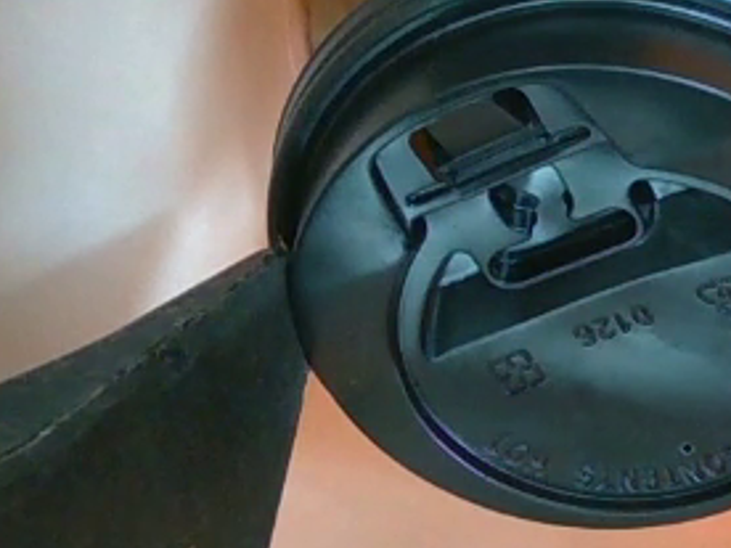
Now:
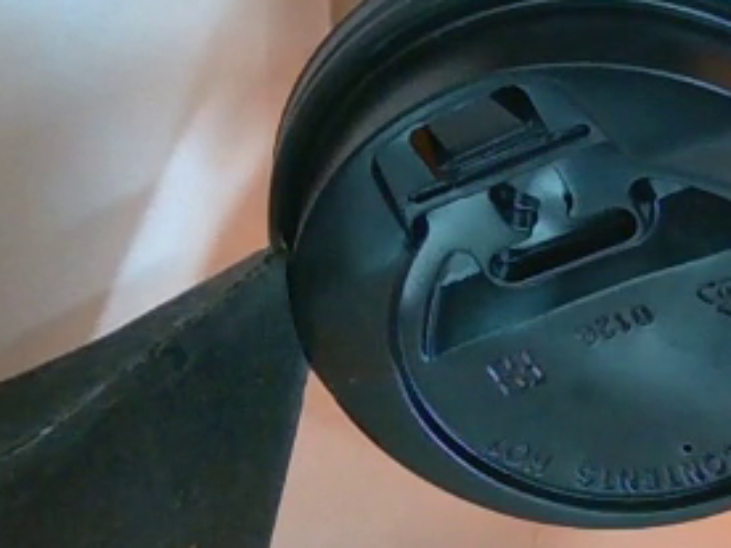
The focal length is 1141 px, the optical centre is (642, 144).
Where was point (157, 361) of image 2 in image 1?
on the gripper
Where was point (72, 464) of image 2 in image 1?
on the gripper
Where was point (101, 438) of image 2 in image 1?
on the gripper
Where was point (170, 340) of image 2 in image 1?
on the gripper
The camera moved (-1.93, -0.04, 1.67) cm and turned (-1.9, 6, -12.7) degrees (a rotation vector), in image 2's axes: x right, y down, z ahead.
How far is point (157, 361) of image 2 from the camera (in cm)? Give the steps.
Match in image 1: it moves with the camera, so can't triangulate
Estimated depth ≈ 10.5 cm
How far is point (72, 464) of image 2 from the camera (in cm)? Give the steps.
Match in image 1: it moves with the camera, so can't triangulate
Estimated depth ≈ 8.8 cm
